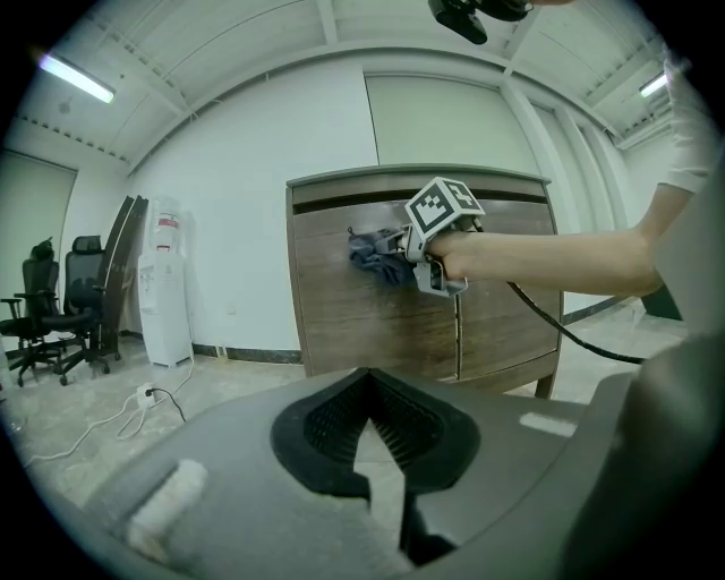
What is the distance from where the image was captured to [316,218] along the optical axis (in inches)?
14.80

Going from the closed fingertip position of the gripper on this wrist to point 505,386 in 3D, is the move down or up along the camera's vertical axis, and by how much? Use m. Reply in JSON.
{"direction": "down", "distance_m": 0.228}

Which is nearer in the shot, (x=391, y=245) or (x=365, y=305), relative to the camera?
(x=391, y=245)

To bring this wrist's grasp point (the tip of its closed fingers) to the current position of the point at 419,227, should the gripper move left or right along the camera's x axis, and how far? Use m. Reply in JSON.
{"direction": "right", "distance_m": 0.069}

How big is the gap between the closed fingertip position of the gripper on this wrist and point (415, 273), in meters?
0.204

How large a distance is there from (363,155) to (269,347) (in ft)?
4.306

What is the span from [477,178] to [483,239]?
293 millimetres

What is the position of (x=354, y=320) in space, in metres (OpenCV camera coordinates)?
(-0.024, 0.075, 0.381)

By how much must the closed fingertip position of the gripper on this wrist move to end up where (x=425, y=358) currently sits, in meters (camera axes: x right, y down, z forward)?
(0.136, 0.117, 0.266)

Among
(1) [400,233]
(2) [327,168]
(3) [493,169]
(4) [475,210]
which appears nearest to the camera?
(4) [475,210]

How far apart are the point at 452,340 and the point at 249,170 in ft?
4.884

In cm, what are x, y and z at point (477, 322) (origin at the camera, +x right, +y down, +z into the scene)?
(27.2, 8.5, 36.4)

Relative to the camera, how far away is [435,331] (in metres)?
0.372

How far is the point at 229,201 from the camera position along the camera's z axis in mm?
935

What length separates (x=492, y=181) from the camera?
346mm

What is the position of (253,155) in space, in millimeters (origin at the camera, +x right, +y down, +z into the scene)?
(-803, -948, 915)

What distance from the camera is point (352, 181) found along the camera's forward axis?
1.210 ft

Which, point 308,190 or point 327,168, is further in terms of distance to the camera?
point 327,168

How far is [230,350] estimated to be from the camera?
0.970m

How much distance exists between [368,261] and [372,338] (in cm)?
17.4

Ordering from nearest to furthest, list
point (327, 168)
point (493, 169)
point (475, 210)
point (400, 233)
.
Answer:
1. point (475, 210)
2. point (400, 233)
3. point (493, 169)
4. point (327, 168)

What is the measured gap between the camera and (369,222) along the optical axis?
0.372 metres

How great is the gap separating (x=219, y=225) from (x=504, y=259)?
147.7 cm

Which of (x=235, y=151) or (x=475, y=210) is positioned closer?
(x=475, y=210)

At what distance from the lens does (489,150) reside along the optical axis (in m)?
0.978

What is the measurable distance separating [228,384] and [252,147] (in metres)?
1.575

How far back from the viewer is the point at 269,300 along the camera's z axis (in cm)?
93.9
